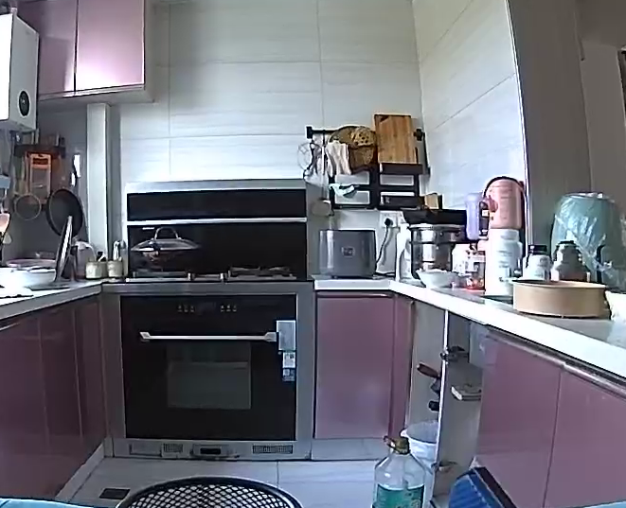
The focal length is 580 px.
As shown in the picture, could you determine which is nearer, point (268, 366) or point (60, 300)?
point (60, 300)

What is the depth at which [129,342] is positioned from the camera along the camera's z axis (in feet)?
7.292

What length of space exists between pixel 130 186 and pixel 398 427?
1.667m

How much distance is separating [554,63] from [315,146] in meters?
1.310

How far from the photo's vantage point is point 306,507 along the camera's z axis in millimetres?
1856

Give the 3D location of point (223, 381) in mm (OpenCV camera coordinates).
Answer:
(-355, 510, 2263)

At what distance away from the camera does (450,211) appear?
81.59 inches

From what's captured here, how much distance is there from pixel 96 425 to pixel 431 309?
1.382m

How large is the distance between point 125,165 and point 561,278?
2134 mm

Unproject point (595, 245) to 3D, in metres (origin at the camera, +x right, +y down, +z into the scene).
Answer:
(0.772, -0.041, 1.453)

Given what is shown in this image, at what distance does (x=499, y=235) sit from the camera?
1721mm

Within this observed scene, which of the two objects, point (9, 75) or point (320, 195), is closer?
point (9, 75)

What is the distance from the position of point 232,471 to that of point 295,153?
1.493 m

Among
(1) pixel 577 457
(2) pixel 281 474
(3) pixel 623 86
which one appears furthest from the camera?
(3) pixel 623 86

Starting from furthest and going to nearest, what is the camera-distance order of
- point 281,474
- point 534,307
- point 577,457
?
1. point 281,474
2. point 534,307
3. point 577,457

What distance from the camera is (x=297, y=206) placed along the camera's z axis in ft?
8.774

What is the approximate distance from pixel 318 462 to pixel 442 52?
182.8 cm

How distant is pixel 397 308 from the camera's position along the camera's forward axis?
7.511ft

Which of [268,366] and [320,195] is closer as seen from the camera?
[268,366]

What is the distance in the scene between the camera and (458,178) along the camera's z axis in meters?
2.347

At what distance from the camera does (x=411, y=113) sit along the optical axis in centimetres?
282.5

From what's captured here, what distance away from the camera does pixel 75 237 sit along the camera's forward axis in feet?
8.416

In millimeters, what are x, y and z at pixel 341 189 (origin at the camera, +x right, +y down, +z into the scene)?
(139, -307, 2771)
